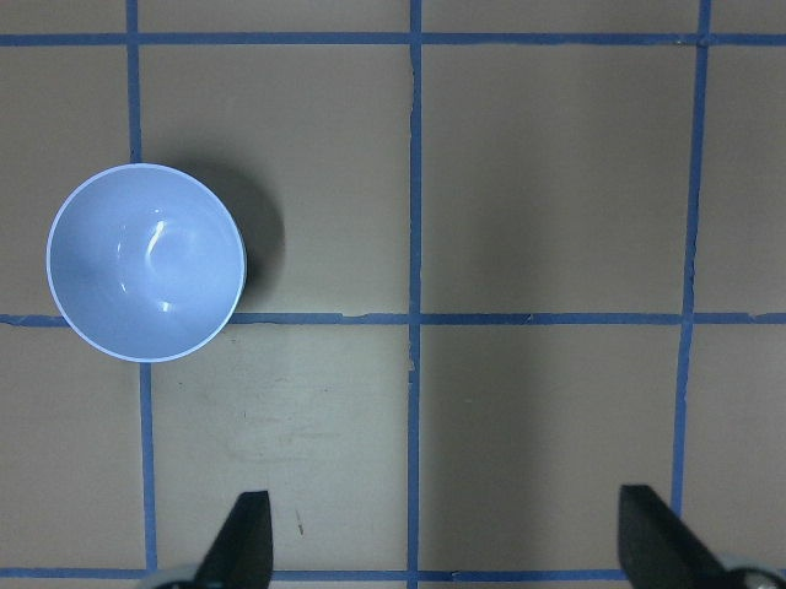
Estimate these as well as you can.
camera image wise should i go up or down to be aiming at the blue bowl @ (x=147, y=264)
up
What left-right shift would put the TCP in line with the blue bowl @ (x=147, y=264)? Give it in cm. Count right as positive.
-22.4
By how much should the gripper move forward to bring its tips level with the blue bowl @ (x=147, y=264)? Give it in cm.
33.0
